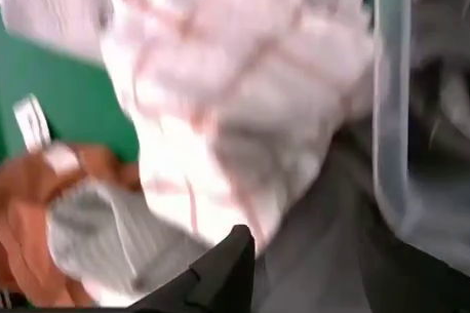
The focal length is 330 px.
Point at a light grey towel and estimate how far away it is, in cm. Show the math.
Location: (115, 247)
Edge pixels: (107, 288), (139, 195)
Apparent span = sqrt((139 - 107)**2 + (288 - 195)**2) = 98 px
Actual span ~ 7.2 cm
Depth = focal length * actual span / apparent span = 330 * 7.2 / 98 = 24.2 cm
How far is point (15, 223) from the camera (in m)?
0.30
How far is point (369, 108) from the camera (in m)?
0.20
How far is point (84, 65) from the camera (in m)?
0.32
